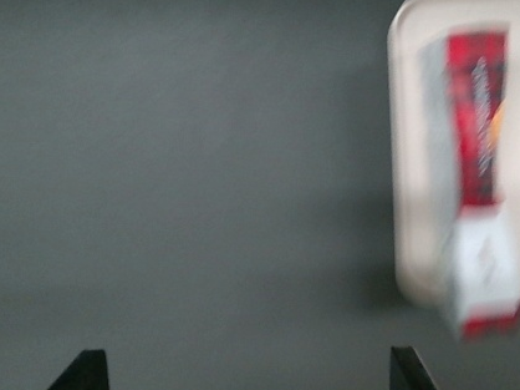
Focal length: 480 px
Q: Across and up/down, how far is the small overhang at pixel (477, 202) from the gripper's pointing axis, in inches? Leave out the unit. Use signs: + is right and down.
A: +5.6, -0.9
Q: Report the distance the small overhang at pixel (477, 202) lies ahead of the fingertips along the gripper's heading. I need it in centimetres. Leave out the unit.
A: 16.0
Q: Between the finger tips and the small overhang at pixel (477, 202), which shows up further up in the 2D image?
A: the small overhang at pixel (477, 202)
